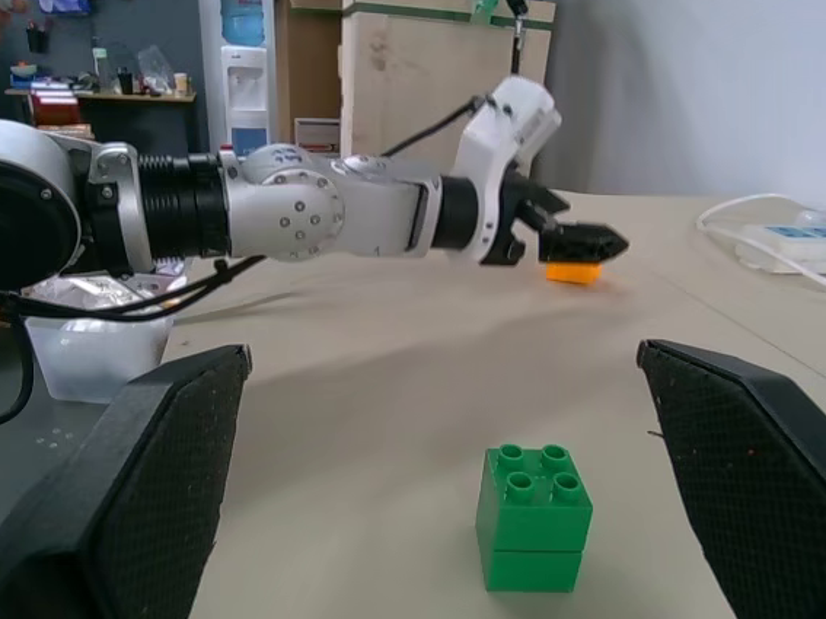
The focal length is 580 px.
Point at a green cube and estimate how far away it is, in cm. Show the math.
Position in the image: (535, 517)
Endpoints: (534, 449), (534, 592)
Size in pixels = 592 − 449 = 143 px
Physical size ≈ 4.9 cm
Distance = focal length × physical size / size in pixels = 580 × 4.9 / 143 = 19.9 cm
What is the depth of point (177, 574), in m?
0.07
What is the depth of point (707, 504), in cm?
8.2
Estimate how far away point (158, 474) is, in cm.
6.7
